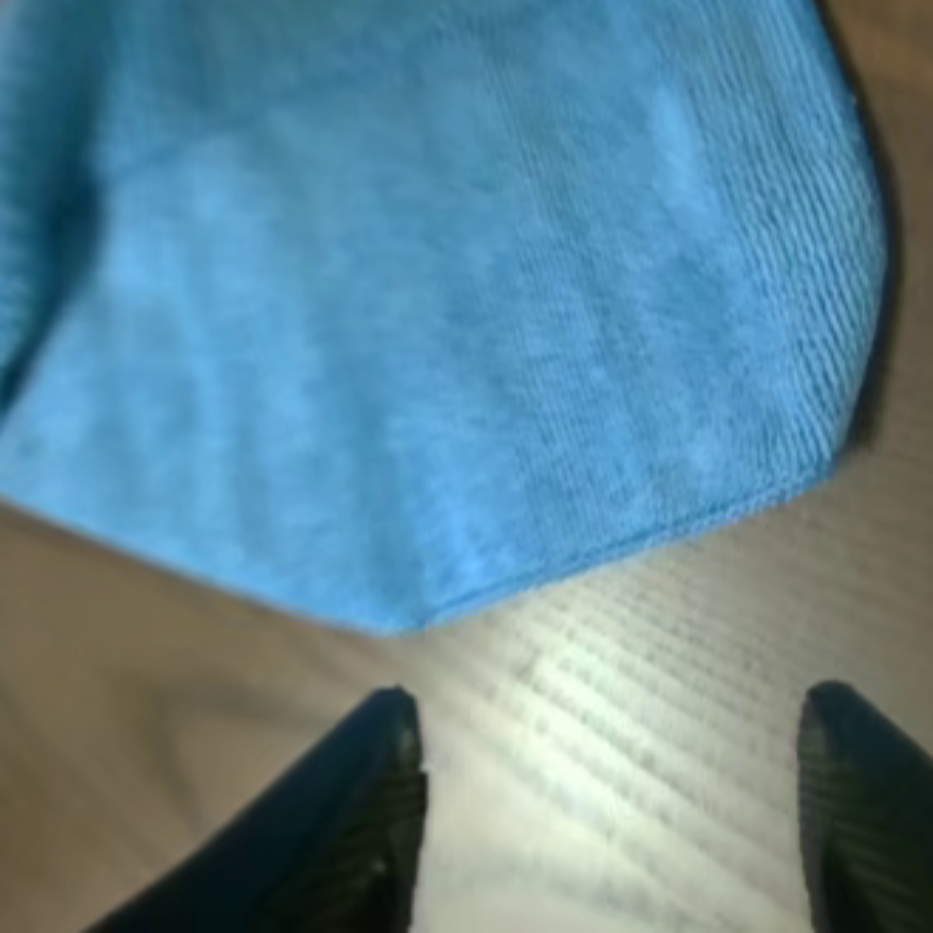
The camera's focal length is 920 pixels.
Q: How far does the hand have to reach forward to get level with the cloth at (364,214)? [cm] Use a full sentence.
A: The cloth lies ahead of the gripper tips, along the gripper axis, by 15.7 cm.
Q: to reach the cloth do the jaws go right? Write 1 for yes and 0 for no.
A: 0
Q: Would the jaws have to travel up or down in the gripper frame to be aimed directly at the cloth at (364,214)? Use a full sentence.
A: To aim directly at the cloth at (364,214), the end effector must shift, in its own frame, up.
